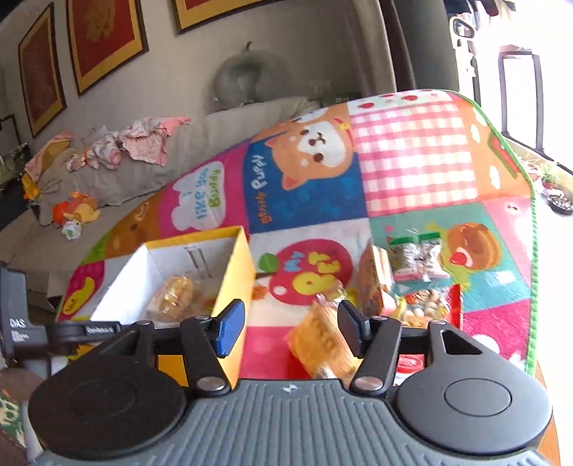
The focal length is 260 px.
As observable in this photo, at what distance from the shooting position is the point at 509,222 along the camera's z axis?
0.307 m

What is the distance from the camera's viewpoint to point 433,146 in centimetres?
37.1

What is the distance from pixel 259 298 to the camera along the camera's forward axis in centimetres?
33.3

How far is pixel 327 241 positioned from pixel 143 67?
1493 mm

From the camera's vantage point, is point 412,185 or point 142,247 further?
point 412,185

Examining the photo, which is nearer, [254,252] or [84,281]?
[254,252]

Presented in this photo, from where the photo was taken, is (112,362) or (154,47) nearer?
(112,362)

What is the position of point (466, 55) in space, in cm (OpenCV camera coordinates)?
(86.0, -91.3, 85.9)

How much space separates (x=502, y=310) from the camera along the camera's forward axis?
0.221 meters

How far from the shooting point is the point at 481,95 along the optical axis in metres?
2.407

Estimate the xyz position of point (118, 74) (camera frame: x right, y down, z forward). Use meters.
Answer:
(-1.049, -1.014, 1.131)

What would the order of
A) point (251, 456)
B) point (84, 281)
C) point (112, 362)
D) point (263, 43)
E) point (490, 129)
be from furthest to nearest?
point (263, 43) > point (84, 281) > point (490, 129) > point (112, 362) > point (251, 456)

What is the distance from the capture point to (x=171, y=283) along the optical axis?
32.8 cm

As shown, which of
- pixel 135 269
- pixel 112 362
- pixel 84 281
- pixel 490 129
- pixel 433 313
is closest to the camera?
pixel 112 362

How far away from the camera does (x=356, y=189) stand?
407mm

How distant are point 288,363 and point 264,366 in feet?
0.080

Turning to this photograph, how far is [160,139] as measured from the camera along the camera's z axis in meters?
1.084

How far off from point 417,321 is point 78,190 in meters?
1.908

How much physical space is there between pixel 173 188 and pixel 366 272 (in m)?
0.418

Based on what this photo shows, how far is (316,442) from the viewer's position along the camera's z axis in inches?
1.54

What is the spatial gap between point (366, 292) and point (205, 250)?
0.205 meters

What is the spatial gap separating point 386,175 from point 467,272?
0.635ft

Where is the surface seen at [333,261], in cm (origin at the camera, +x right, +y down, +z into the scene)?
(5.8, 2.7, 36.4)
